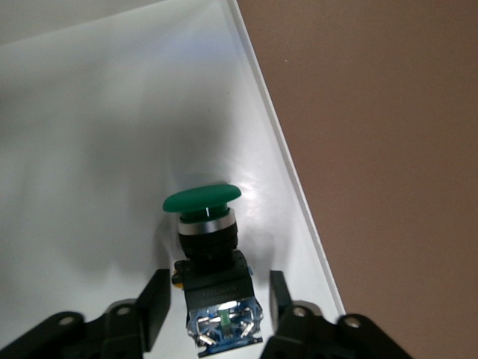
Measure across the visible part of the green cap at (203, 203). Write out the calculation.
Physical size ≈ 3.5 cm
Endpoints: (164, 209), (233, 199)
Size in pixels = √((233 − 164)² + (209 − 199)²) = 70 px
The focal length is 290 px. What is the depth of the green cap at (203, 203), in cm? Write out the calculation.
Distance from the camera = focal length × physical size / size in pixels = 290 × 3.5 / 70 = 14.5 cm
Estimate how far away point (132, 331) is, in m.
0.10
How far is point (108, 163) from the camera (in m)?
0.18
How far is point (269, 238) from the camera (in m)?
0.20
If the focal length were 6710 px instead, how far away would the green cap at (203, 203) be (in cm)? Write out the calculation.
Distance from the camera = focal length × physical size / size in pixels = 6710 × 3.5 / 70 = 335.5 cm
